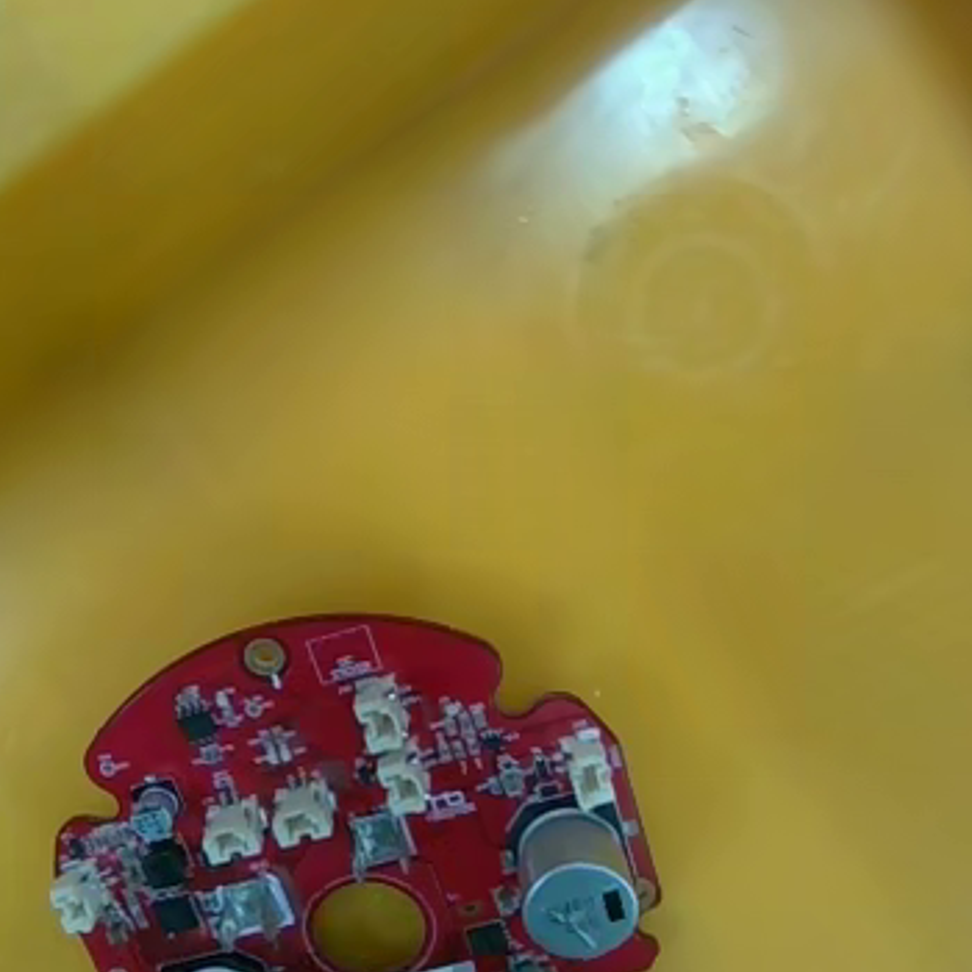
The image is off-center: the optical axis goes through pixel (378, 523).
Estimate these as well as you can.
Relative to the camera, what is the 3D location of the grey capacitor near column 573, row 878? Give three values in centimeters along the axes x right, y up, z backward. -> (2.7, -4.9, -15.0)
